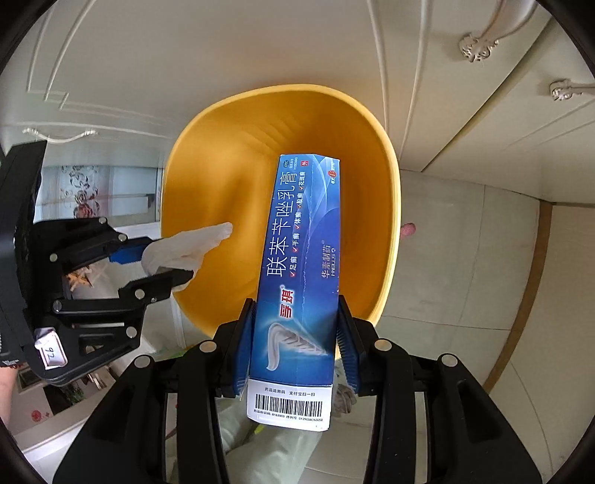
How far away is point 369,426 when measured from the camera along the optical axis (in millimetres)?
655

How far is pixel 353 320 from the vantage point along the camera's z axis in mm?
94

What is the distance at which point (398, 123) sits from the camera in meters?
0.209

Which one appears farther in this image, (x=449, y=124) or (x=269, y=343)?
(x=449, y=124)

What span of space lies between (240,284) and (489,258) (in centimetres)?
61.8

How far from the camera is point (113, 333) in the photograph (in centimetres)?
8.6

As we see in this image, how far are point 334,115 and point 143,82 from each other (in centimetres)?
16.6

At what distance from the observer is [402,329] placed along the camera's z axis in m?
0.572

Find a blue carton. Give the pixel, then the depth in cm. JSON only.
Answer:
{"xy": [298, 261], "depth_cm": 10.9}

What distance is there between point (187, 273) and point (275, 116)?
154 mm

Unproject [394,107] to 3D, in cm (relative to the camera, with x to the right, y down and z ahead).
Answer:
(9.1, -12.9, 17.2)

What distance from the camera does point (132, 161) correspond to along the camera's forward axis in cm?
51.4

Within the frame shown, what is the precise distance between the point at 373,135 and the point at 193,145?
0.160 meters

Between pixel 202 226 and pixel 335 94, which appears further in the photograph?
pixel 202 226

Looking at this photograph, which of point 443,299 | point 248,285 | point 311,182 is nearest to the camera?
point 311,182

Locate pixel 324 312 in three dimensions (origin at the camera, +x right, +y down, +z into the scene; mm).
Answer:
(13, 30, 102)

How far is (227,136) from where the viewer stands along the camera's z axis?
204mm

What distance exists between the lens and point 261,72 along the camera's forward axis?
0.451 ft
